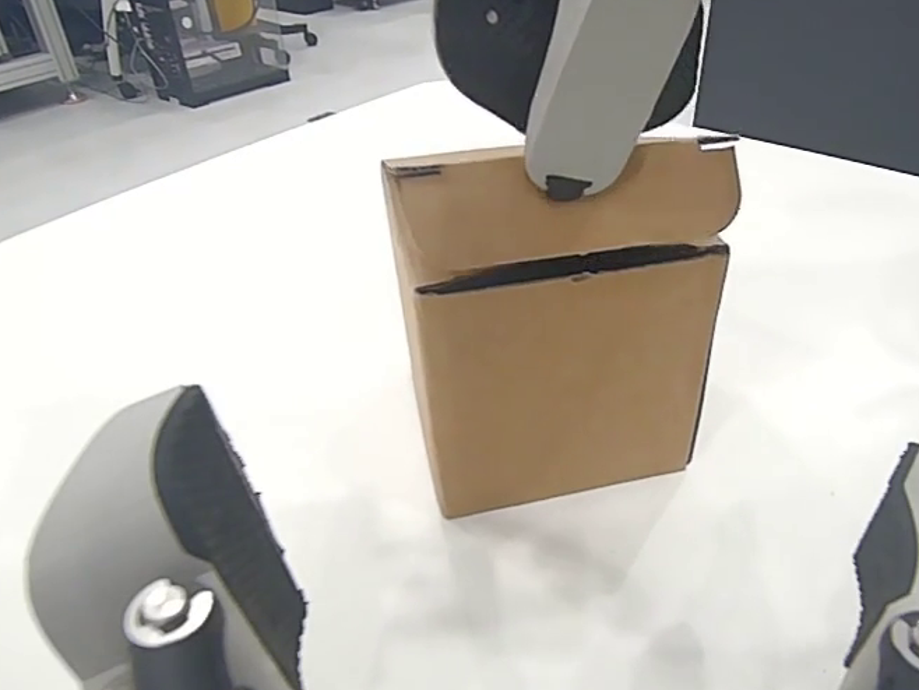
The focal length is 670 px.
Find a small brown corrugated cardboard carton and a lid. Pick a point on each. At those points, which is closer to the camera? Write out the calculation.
Small brown corrugated cardboard carton: pixel (560, 330), depth: about 17.6 cm
Lid: pixel (467, 211), depth: about 14.7 cm
Compare the depths: 14.7 < 17.6
Closer: lid
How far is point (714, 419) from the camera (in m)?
0.244
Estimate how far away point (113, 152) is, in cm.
223.8
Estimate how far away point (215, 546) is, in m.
0.092
